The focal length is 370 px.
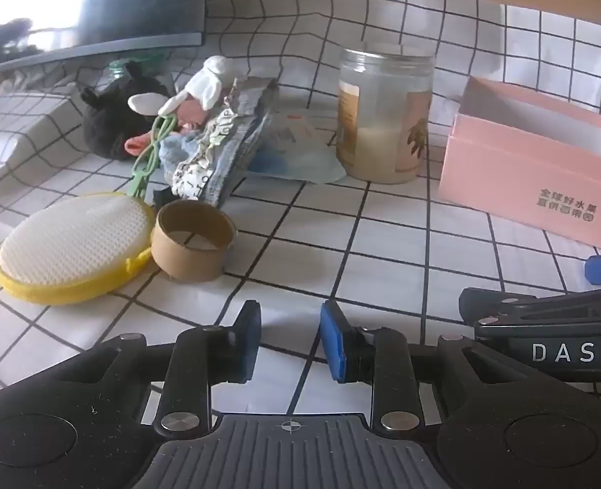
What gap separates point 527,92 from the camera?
1.083 ft

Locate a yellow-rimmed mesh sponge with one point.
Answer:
[74,243]

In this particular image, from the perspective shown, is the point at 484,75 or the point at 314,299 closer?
the point at 314,299

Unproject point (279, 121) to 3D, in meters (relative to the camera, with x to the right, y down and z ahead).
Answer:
(-0.020, -0.117, 0.345)

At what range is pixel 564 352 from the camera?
9.3cm

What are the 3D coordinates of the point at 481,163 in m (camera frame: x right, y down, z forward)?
(0.124, -0.053, 0.229)

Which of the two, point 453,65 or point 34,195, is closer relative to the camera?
point 34,195

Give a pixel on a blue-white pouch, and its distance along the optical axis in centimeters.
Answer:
(299, 148), 30.3 centimeters

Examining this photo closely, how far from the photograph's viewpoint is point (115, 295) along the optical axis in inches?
7.33

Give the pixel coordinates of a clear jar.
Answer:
[383, 113]

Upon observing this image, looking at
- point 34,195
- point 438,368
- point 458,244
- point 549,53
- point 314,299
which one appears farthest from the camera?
point 549,53

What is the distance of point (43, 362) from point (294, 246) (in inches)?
6.12

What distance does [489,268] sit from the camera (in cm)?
20.3

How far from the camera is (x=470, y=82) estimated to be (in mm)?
337

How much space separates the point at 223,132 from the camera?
227mm

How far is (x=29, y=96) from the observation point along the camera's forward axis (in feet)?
1.20

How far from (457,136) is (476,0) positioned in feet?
0.85

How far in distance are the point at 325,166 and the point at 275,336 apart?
0.16 meters

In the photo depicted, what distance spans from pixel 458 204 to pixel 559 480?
237 mm

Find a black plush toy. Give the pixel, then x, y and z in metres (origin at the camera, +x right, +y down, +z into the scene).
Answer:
[114, 128], at (-0.156, -0.095, 0.275)

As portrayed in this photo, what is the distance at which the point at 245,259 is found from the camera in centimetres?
21.0

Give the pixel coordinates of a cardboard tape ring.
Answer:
[194, 241]
